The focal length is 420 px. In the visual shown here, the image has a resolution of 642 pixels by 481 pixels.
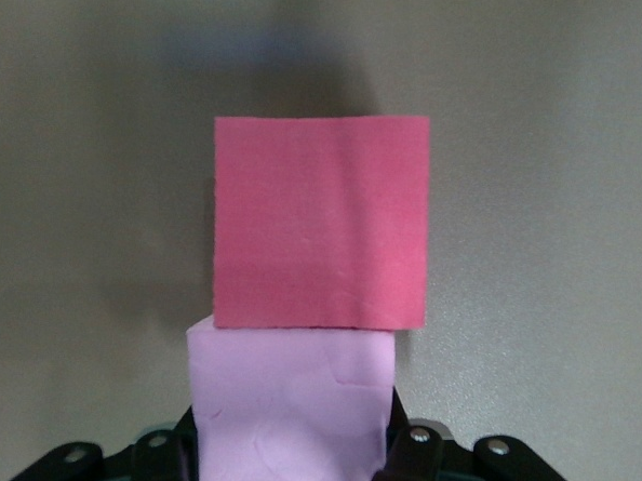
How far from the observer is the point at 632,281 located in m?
0.168

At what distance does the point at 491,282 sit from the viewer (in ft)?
0.564

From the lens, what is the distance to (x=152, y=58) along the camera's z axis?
0.179 metres

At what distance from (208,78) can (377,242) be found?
113 mm

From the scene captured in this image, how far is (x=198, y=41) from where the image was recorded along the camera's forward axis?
17.7 centimetres

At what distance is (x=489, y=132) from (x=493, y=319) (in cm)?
7.7

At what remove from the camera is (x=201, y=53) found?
177mm

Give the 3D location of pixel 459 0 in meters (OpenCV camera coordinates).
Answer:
(0.057, -0.099, 0.170)

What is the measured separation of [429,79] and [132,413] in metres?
0.191

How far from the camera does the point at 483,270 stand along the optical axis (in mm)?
172

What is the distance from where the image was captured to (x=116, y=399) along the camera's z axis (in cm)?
18.3

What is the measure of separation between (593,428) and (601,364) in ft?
0.089

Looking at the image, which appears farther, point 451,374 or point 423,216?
point 451,374

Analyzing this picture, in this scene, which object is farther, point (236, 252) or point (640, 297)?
point (640, 297)

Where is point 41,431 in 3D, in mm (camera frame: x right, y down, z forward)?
(-124, 85, 186)

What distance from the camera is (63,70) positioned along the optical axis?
18.1cm

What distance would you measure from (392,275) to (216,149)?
6.0 cm

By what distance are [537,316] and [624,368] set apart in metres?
0.042

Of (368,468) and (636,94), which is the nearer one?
(368,468)

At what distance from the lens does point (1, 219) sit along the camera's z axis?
0.184m

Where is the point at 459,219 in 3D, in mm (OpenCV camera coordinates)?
(58, -8, 172)
